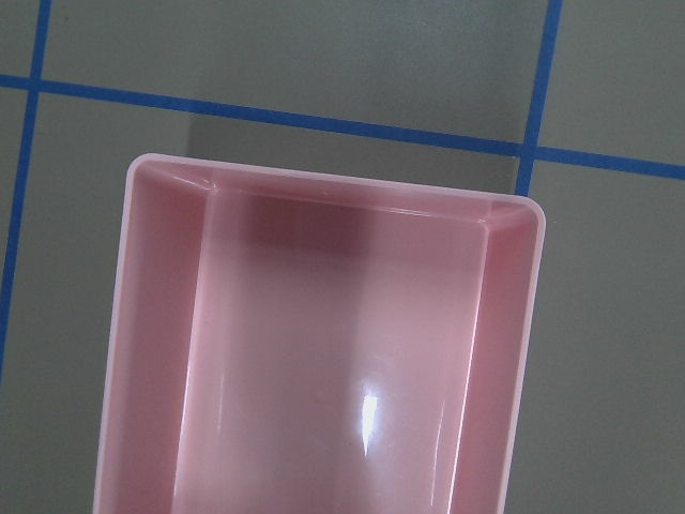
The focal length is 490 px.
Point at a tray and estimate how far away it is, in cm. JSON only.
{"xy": [319, 339], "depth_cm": 39.4}
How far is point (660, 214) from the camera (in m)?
0.37
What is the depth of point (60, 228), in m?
0.41
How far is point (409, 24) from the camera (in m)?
0.38
